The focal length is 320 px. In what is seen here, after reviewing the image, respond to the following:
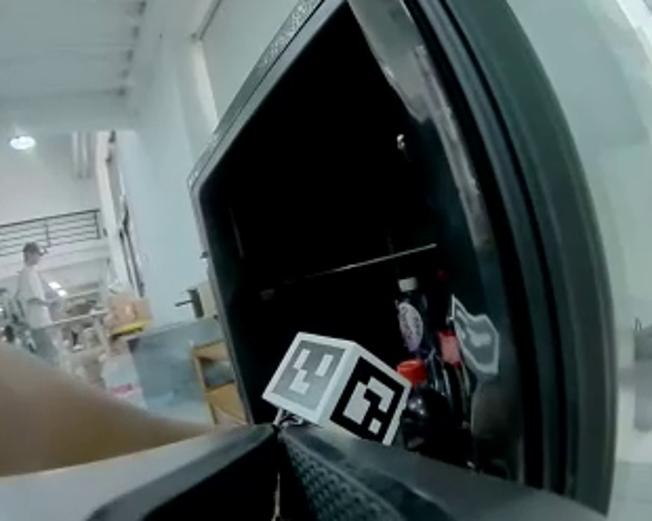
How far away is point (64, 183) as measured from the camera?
11.109 feet

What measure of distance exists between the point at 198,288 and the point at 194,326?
0.360 meters

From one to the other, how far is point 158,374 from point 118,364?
3.513 ft

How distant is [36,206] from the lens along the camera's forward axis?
314.3 cm

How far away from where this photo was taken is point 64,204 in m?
3.365

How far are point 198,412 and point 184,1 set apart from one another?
8.011ft

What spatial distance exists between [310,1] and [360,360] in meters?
0.253

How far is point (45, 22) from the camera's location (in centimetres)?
135.1

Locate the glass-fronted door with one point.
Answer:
(579, 185)

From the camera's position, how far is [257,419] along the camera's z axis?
0.366m

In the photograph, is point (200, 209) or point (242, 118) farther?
point (200, 209)

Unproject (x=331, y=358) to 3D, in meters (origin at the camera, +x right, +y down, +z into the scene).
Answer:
(0.005, 0.077, 0.243)

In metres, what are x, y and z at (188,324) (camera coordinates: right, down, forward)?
(-0.684, 0.324, 1.468)

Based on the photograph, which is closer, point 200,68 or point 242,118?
point 242,118

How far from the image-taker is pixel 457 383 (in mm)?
402

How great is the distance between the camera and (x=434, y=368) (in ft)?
1.472

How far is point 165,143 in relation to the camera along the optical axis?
2.017 m

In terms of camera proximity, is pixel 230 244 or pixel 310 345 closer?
pixel 310 345
